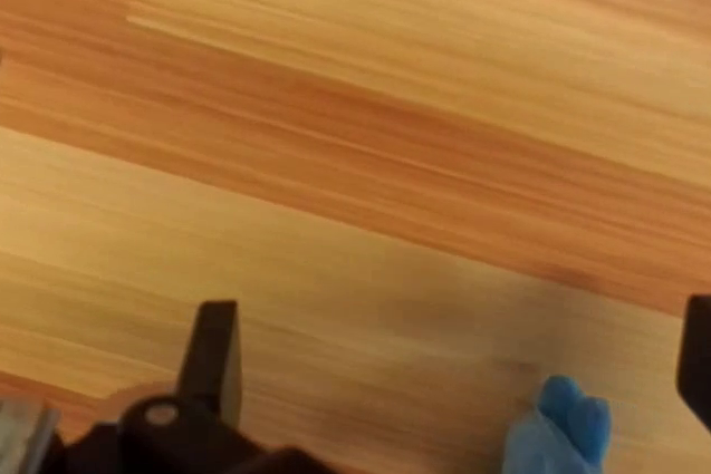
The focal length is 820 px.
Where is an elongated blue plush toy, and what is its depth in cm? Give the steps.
Position in the image: (557, 441)
Edge pixels: (507, 437), (608, 448)
Span in the image = √((608 - 507)² + (448 - 437)²) = 102 px
Actual span ≈ 2.3 cm
Distance from the camera = focal length × actual span / span in the image = 820 × 2.3 / 102 = 18.5 cm
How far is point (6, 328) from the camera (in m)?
0.207
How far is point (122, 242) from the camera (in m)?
0.200
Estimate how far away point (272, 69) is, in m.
0.188
